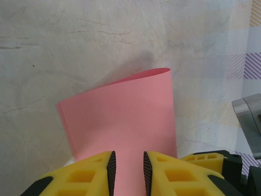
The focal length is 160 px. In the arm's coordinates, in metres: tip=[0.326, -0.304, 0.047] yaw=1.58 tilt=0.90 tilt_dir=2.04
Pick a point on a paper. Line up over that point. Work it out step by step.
Paper: at (122, 110)
Where the gripper would land: (103, 148)
Offset right in the image ~ 0.013 m
Offset up in the image ~ 0.025 m
Image right, in the arm's axes = (cos(yaw), sin(yaw)) = (cos(1.58), sin(1.58)) = (-0.009, 1.000)
Image up, in the arm's axes = (-sin(yaw), cos(yaw)) = (-1.000, -0.009)
Move = offset right * image right + offset up * image up = 0.013 * (-0.009, 1.000) + 0.025 * (-1.000, -0.009) = (-0.025, 0.013) m
Goal = tip + move = (0.326, -0.304) + (-0.025, 0.013) = (0.301, -0.291) m
Length of the move = sqrt((-0.025)**2 + 0.013**2) = 0.028 m
Lined up before moving (within 0.02 m)? 0.028 >= 0.02, so no
